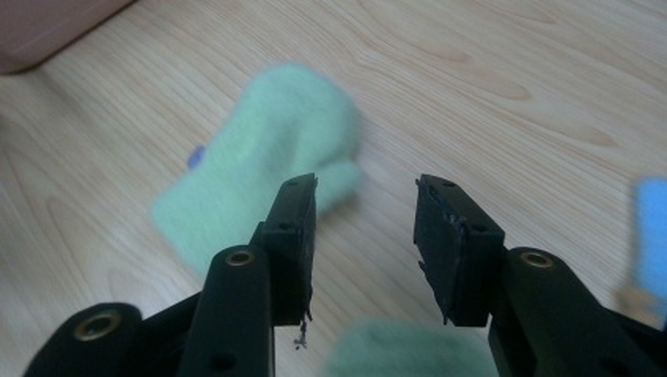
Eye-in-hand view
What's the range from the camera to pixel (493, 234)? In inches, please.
2.8 in
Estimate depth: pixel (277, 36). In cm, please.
22.3 cm
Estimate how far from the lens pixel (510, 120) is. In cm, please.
19.2 cm
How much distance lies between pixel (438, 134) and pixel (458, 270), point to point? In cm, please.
12.8 cm
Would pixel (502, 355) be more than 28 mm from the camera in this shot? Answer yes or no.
Yes
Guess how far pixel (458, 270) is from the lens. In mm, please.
75 mm
